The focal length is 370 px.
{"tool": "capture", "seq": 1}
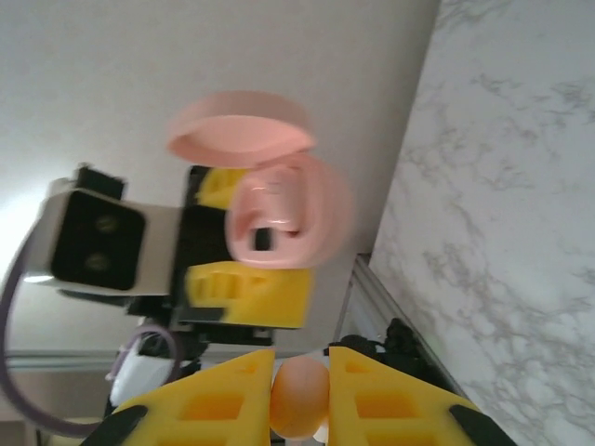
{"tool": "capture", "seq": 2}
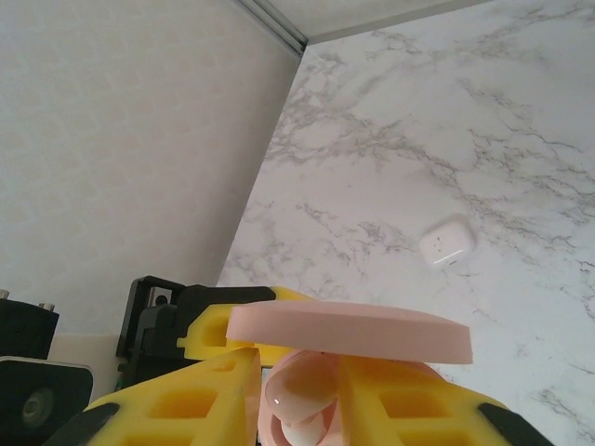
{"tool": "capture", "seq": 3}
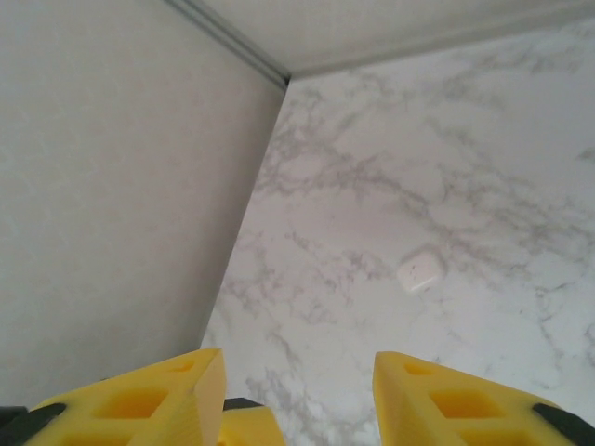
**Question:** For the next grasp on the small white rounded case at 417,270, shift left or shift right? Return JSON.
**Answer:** {"estimate": "right"}

